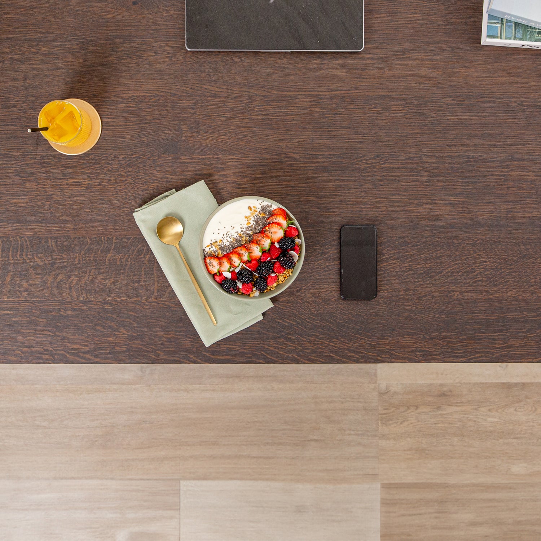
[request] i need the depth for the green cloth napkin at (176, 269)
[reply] 114.8 cm
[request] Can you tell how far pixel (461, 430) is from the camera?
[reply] 118.5 cm
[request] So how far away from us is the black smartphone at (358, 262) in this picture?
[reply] 114.9 cm
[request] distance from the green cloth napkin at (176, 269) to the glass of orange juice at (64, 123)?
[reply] 34.0 cm
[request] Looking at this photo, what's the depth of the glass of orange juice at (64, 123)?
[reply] 113.4 cm
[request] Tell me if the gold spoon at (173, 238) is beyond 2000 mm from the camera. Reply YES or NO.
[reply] NO
